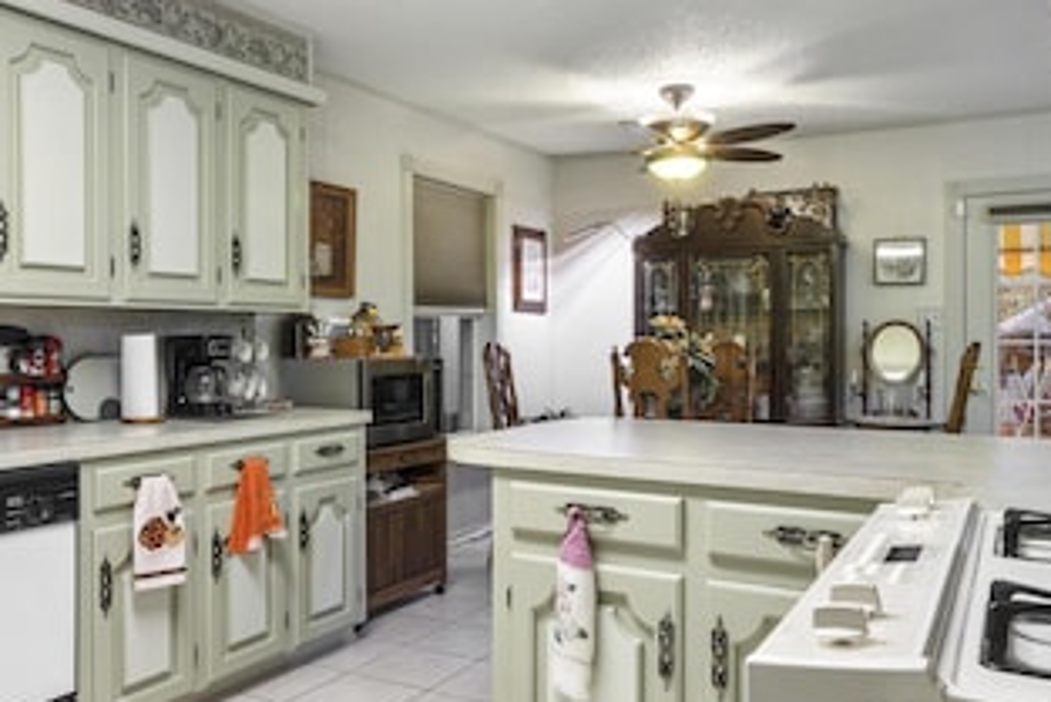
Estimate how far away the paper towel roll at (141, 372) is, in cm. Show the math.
Opposite edges: (139, 333), (142, 423)
Physical size ≈ 30.4 cm
Size in the image = √((142 − 139)² + (423 − 333)²) = 90 px
Focal length ≈ 920 px
Distance from the camera = focal length × physical size ÷ size in the image = 920 × 30.4 ÷ 90 = 310.8 cm
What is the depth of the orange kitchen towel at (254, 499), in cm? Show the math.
Opposite edges: (262, 455), (248, 553)
Physical size ≈ 32.3 cm
Size in the image = √((262 − 248)² + (553 − 455)²) = 99 px
Distance from the camera = focal length × physical size ÷ size in the image = 920 × 32.3 ÷ 99 = 300.2 cm
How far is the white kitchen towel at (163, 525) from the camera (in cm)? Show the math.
Opposite edges: (160, 473), (159, 589)
Physical size ≈ 33.5 cm
Size in the image = √((160 − 159)² + (589 − 473)²) = 116 px
Distance from the camera = focal length × physical size ÷ size in the image = 920 × 33.5 ÷ 116 = 265.7 cm
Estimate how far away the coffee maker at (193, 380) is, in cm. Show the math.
Opposite edges: (198, 333), (198, 417)
Physical size ≈ 30.9 cm
Size in the image = 417 − 333 = 84 px
Distance from the camera = focal length × physical size ÷ size in the image = 920 × 30.9 ÷ 84 = 338.4 cm
